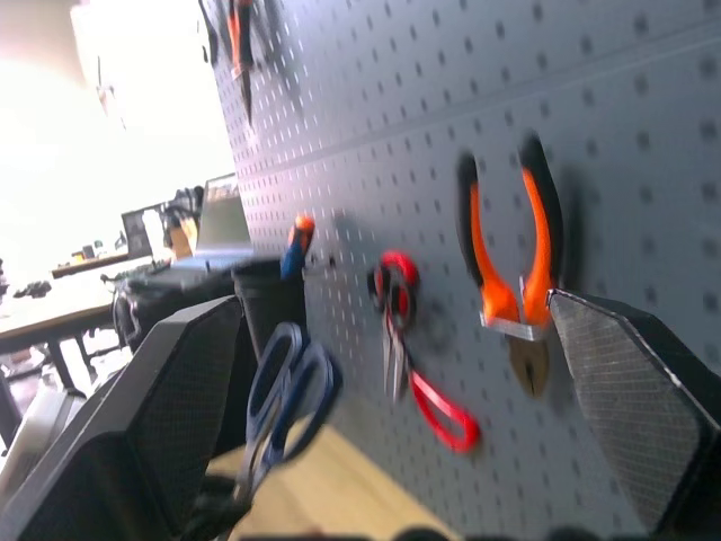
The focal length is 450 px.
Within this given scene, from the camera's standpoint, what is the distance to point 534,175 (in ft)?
0.727

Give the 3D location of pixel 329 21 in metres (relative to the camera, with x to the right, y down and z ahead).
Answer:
(-0.022, -0.214, 0.379)

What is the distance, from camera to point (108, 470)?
0.195 feet

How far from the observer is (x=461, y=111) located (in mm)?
279

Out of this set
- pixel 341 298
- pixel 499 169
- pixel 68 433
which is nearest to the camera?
pixel 68 433

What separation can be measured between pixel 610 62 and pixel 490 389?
0.725 ft

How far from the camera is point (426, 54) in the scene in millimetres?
293

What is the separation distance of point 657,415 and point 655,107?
17.0 centimetres

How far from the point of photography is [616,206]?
8.32 inches

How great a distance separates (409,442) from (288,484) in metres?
0.201

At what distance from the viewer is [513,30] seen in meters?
0.234

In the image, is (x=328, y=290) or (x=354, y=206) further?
(x=328, y=290)

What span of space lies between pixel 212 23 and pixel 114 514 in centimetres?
69.1

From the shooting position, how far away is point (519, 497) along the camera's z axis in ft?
1.083

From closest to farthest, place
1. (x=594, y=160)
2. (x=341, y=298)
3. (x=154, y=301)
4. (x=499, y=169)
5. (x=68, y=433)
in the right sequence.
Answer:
(x=68, y=433)
(x=594, y=160)
(x=499, y=169)
(x=341, y=298)
(x=154, y=301)

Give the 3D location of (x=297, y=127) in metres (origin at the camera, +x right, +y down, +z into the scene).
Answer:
(-0.064, -0.159, 0.494)

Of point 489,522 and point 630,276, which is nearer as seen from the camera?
point 630,276

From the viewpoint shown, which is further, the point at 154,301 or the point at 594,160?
the point at 154,301

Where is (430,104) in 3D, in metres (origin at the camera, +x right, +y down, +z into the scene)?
(0.051, -0.113, 0.301)

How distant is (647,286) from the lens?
210 millimetres

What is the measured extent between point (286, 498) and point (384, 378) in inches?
8.66

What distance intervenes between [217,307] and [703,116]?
197mm

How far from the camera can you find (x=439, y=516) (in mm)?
451
